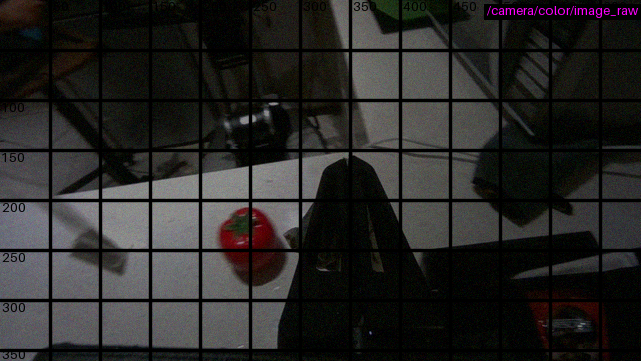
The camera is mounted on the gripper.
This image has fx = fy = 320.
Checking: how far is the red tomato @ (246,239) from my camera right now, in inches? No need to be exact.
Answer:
15 inches
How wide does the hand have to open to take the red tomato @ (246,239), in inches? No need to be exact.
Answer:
3 inches
